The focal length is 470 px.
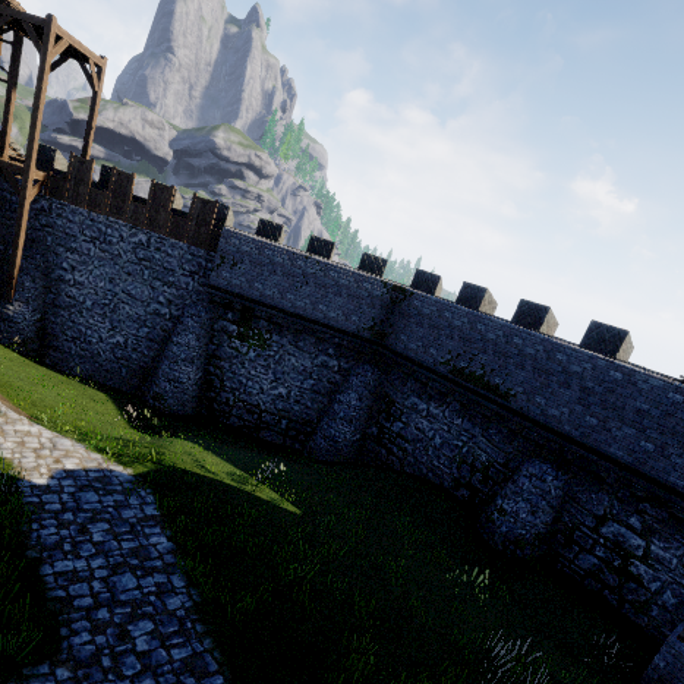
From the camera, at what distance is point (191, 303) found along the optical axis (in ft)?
70.7

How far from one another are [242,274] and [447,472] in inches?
472

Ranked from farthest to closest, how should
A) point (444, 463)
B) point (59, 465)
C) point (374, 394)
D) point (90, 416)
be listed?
point (374, 394) > point (444, 463) > point (90, 416) > point (59, 465)

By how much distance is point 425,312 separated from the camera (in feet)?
64.0

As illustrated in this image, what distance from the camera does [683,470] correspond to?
1317 centimetres

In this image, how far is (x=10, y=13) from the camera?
745 inches

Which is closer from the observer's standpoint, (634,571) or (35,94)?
(634,571)

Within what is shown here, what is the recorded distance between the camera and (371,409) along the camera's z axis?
21.4m

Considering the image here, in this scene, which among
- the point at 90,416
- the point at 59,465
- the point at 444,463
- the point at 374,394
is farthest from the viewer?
the point at 374,394

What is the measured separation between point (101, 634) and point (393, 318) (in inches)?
631

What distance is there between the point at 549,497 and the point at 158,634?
40.4 ft

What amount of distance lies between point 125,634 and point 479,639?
7.50 metres

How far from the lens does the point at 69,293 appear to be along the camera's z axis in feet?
71.5

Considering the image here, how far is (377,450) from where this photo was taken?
68.5 ft

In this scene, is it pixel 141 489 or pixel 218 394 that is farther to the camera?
pixel 218 394

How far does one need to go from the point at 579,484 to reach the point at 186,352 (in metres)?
16.1

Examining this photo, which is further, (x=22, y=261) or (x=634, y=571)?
(x=22, y=261)

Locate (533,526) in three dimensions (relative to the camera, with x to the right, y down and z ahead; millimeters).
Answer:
(5956, 5852, 15050)

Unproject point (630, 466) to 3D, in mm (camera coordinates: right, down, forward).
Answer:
(8038, 3569, 13920)

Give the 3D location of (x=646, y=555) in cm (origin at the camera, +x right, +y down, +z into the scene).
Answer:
(852, 610, 1380)

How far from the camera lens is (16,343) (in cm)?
2089

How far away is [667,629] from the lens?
13.2 m

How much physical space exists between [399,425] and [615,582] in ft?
29.4
